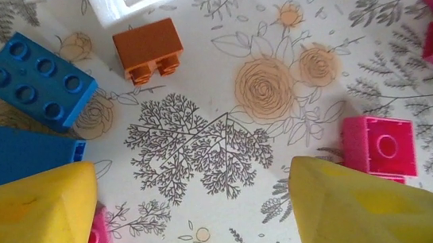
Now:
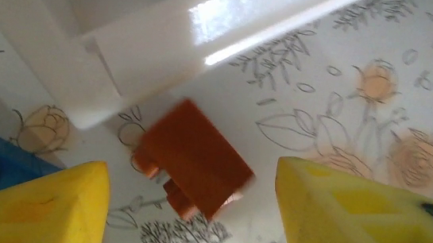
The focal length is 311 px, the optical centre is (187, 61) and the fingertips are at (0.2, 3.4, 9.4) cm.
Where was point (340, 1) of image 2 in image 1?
out of view
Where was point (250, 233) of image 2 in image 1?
[211, 107]
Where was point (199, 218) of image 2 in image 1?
[178, 98]
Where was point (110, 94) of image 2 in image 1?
[121, 4]
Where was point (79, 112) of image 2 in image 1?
[104, 14]
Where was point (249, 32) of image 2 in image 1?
out of view
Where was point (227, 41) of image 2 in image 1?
out of view
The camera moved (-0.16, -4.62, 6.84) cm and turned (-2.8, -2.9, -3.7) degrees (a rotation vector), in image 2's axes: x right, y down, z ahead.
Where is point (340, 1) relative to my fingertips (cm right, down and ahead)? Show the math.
Same point in image 1: out of view, so can't triangulate
Estimated depth ≈ 10.6 cm
Right of the camera = (x - centre x) × depth / focal length = (340 - 187) × 10.6 / 311 = 5.2 cm
Down from the camera = (y - centre y) × depth / focal length = (1 - 61) × 10.6 / 311 = -2.0 cm
From the fingertips = (right, down, depth) - fingertips = (5.2, -2.0, 10.6) - (0.2, 3.4, 9.4) = (5.0, -5.4, 1.2) cm
Between the fingers? no
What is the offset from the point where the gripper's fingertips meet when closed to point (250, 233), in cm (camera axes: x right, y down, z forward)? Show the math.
Same point in image 1: (211, 107)
Lens distortion: small
Corrected for the turn = (211, 107) rotated by (2.8, 2.9, 3.7) degrees = (224, 94)
Parallax in y = 94 - 233 = -139 px
Pixels from centre = 94 - 61 = 33 px
Depth = (focal length × move down - pixels from centre × move ahead) / parallax = (311 × (-4.62) - 33 × 6.84) / (-139) = (-1436.82 - 225.72) / (-139) = -1662.54 / (-139) = 12.0 cm
Right of the camera = (x - centre x) × depth / focal length = (250 - 187) × 12.0 / 311 = 2.4 cm
Down from the camera = (y - centre y) × depth / focal length = (233 - 61) × 12.0 / 311 = 6.6 cm
From the fingertips = (right, down, depth) - fingertips = (2.4, 6.6, 12.0) - (0.2, 3.4, 9.4) = (2.2, 3.2, 2.6) cm
Between the fingers? no
